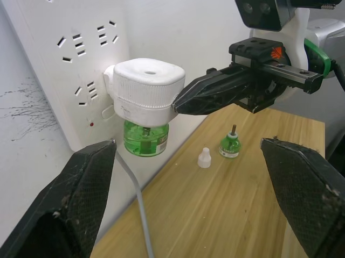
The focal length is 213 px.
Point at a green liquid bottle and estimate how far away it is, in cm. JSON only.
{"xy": [144, 138], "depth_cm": 18.9}
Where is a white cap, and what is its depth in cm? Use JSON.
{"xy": [204, 158], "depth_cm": 41.3}
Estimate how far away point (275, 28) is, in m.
0.156
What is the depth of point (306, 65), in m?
0.180
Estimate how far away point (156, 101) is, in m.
0.161
